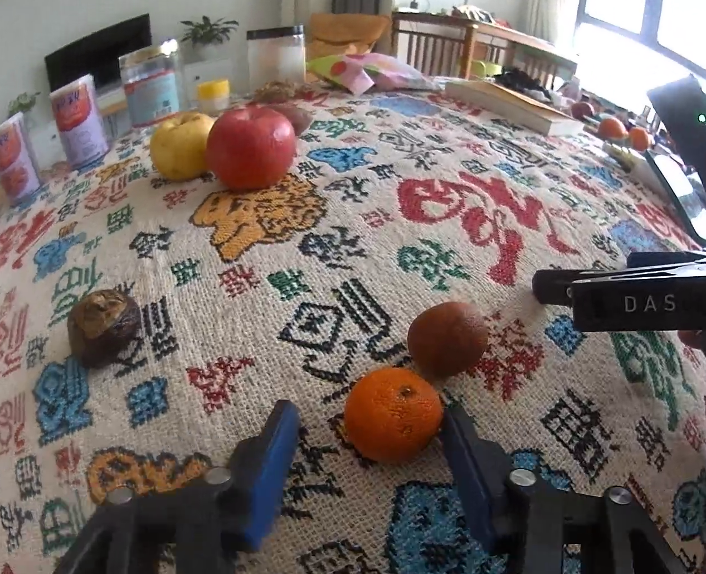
Q: closer to camera: the spot at pixel (485, 384) or the spot at pixel (453, 37)?
A: the spot at pixel (485, 384)
Q: Give the depth of the spot at pixel (525, 295) relative to the camera.
A: ~17.1 cm
Q: Estimate the real-world distance between the spot at pixel (525, 295) and the spot at pixel (329, 177).
A: ~16.7 cm
Q: depth of the spot at pixel (329, 177)
A: ~25.7 cm
Q: Is the spot at pixel (404, 536) nearer the camera than the spot at pixel (594, 221) is? (yes/no)
A: yes
Q: Give me the range from the camera to the spot at pixel (156, 308).
A: ~15.9 cm
Q: How far off is the spot at pixel (156, 308) from the spot at pixel (485, 384)?
A: ~16.4 cm
Q: Work out how far the spot at pixel (594, 221) is from the spot at pixel (404, 536).
A: ~27.3 cm
